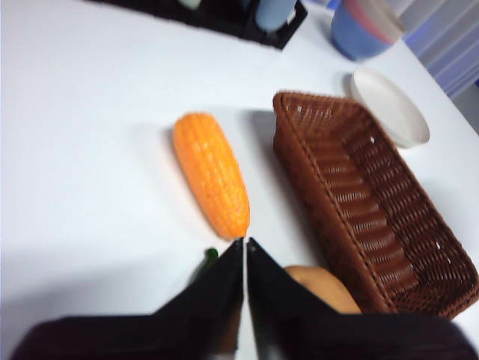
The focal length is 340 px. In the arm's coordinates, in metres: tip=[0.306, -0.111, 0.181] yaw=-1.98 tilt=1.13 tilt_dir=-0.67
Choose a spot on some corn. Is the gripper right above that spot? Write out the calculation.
Corn: pixel (211, 172)
Spot straight below the gripper: (134, 349)
Offset right in the image ≈ 0.028 m
Offset up in the image ≈ 0.143 m
Image right, in the arm's axes = (cos(yaw), sin(yaw)) = (cos(-1.98), sin(-1.98)) = (-0.398, -0.917)
Image up, in the arm's axes = (-sin(yaw), cos(yaw)) = (0.917, -0.398)
Move = offset right · image right + offset up · image up = 0.028 · (-0.398, -0.917) + 0.143 · (0.917, -0.398) = (0.120, -0.083) m
Goal = tip + move = (0.306, -0.111) + (0.120, -0.083) = (0.426, -0.194) m
Distance to move = √(0.120² + (-0.083)²) = 0.146 m
Lined up (within 0.02 m)? 0.146 ≥ 0.02, so no
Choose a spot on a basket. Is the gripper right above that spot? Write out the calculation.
Basket: pixel (374, 217)
Spot straight below the gripper: (134, 349)
Offset right in the image ≈ 0.272 m
Offset up in the image ≈ 0.187 m
Image right, in the arm's axes = (cos(yaw), sin(yaw)) = (cos(-1.98), sin(-1.98)) = (-0.398, -0.917)
Image up, in the arm's axes = (-sin(yaw), cos(yaw)) = (0.917, -0.398)
Move = offset right · image right + offset up · image up = 0.272 · (-0.398, -0.917) + 0.187 · (0.917, -0.398) = (0.063, -0.324) m
Goal = tip + move = (0.306, -0.111) + (0.063, -0.324) = (0.369, -0.435) m
Distance to move = √(0.063² + (-0.324)²) = 0.330 m
Lined up (within 0.02 m)? 0.330 ≥ 0.02, so no
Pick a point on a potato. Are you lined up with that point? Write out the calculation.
Potato: pixel (322, 289)
Spot straight below the gripper: (134, 349)
Offset right in the image ≈ 0.126 m
Offset up in the image ≈ 0.046 m
Image right, in the arm's axes = (cos(yaw), sin(yaw)) = (cos(-1.98), sin(-1.98)) = (-0.398, -0.917)
Image up, in the arm's axes = (-sin(yaw), cos(yaw)) = (0.917, -0.398)
Move = offset right · image right + offset up · image up = 0.126 · (-0.398, -0.917) + 0.046 · (0.917, -0.398) = (-0.008, -0.134) m
Goal = tip + move = (0.306, -0.111) + (-0.008, -0.134) = (0.298, -0.245) m
Distance to move = √((-0.008)² + (-0.134)²) = 0.134 m
Lined up (within 0.02 m)? 0.134 ≥ 0.02, so no
